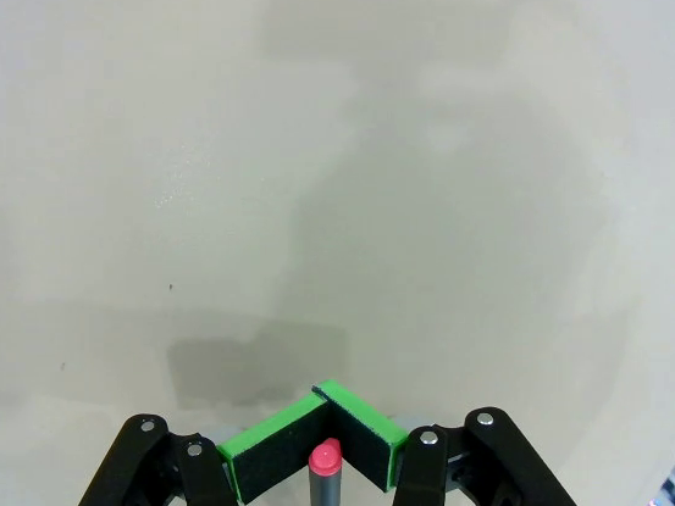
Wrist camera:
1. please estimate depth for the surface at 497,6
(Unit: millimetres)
124mm
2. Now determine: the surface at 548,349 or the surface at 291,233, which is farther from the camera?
The surface at 548,349
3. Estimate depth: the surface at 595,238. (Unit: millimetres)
157mm
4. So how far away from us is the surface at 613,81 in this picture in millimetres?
136mm
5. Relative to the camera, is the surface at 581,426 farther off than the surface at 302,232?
Yes
